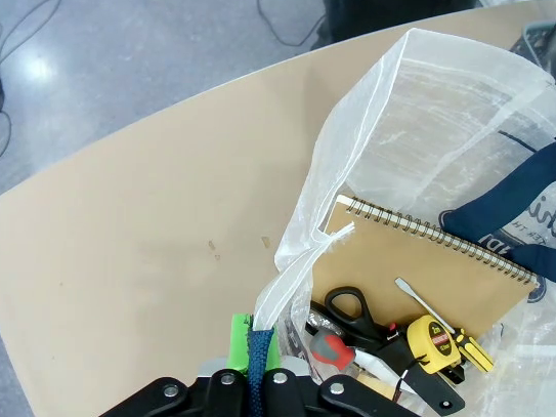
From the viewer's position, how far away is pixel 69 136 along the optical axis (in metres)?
1.328

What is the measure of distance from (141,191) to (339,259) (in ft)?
0.759

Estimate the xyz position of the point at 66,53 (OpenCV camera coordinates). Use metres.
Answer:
(-0.934, -0.711, 1.380)

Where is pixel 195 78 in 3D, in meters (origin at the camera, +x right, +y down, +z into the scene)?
(-0.315, -0.507, 1.358)

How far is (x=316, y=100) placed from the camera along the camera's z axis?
0.417m

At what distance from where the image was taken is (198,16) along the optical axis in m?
1.398

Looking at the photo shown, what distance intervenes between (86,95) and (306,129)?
1303mm

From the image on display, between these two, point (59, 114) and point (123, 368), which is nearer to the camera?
point (123, 368)

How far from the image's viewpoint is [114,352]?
0.367 metres

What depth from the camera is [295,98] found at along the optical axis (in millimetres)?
416

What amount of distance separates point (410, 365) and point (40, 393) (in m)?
0.428

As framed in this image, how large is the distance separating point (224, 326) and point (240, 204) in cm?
13.1

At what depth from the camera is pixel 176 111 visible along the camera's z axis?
0.410 meters

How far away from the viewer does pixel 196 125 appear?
1.337 feet

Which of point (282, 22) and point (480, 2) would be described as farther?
point (282, 22)

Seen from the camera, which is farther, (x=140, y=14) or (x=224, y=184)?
(x=140, y=14)

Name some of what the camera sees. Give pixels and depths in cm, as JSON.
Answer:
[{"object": "navy strap handle", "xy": [260, 359], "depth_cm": 11.5}, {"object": "yellow tape measure", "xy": [432, 339], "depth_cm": 28.0}, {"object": "red-handled screwdriver", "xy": [334, 352], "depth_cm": 30.9}, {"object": "tan spiral notebook", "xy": [427, 268], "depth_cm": 28.1}]

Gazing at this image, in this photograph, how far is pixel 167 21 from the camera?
1395 mm
